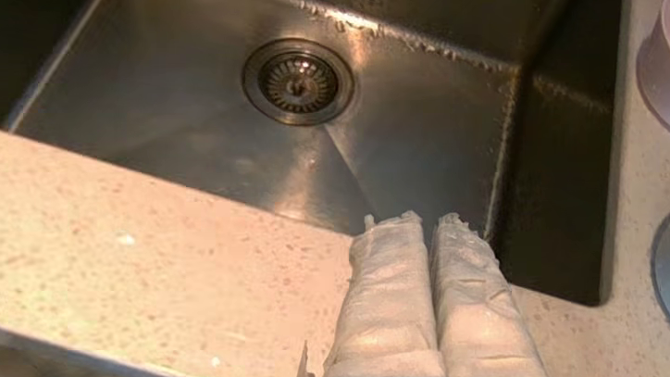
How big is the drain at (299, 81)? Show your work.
True size ≈ 11.8 cm
Opposite edges: (242, 81), (353, 81)
Size in pixels = 353 − 242 = 111 px
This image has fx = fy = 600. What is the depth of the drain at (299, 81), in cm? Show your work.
Depth = focal length × true size / size in pixels = 600 × 11.8 / 111 = 63.8 cm
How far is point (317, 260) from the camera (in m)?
0.314
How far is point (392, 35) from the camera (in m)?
0.684
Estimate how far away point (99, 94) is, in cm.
59.4
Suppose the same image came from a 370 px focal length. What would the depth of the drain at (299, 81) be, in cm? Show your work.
Depth = focal length × true size / size in pixels = 370 × 11.8 / 111 = 39.3 cm
